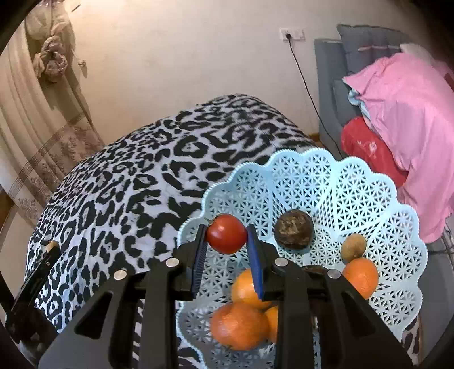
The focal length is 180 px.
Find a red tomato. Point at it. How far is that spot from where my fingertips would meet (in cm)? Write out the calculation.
Where the fingertips would meet: pixel (226, 234), depth ≈ 12.9 cm
Red tomato: pixel (226, 235), depth ≈ 10.5 cm
Ahead = object depth - fingertip depth = 10.5 - 12.9 = -2.4 cm
Right of the fingertips ≈ 0.0 cm
Down from the fingertips ≈ -0.6 cm
Total distance = sqrt(ahead^2 + right^2 + down^2) = sqrt((-2.4)^2 + 0.0^2 + (-0.6)^2) = 2.5 cm
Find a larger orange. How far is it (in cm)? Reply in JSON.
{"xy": [243, 292], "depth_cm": 11.2}
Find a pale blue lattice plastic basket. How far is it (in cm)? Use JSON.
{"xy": [346, 199], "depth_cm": 15.0}
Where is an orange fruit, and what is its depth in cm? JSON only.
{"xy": [360, 272], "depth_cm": 9.2}
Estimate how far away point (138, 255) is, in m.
0.189
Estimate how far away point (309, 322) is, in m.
0.039
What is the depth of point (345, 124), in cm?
91.8
